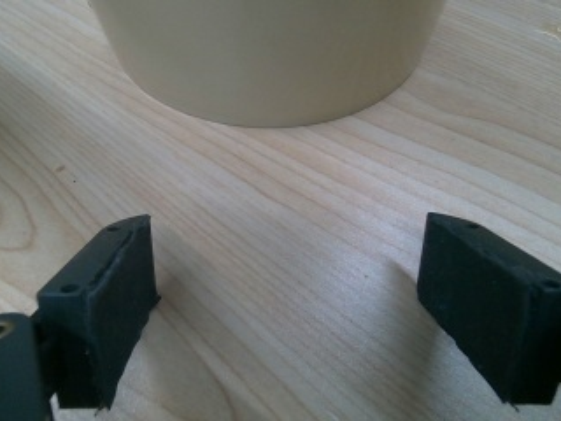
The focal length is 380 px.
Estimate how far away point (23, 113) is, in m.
0.137
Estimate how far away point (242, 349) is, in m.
0.096
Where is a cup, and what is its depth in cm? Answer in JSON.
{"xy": [270, 64], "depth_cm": 11.0}
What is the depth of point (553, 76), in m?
0.144
